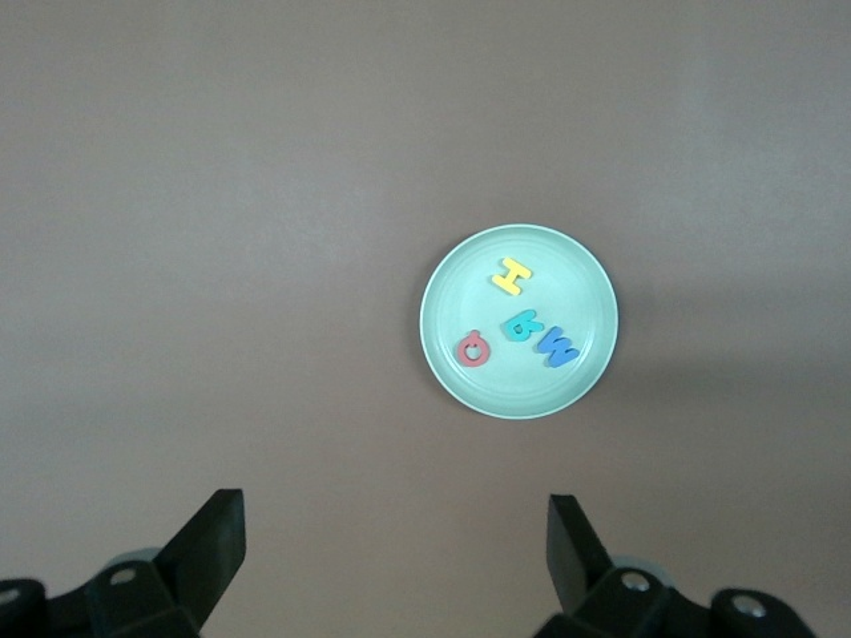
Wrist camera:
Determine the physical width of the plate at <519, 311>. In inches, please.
around 7.8 in
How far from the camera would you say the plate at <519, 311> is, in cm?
around 54.2 cm
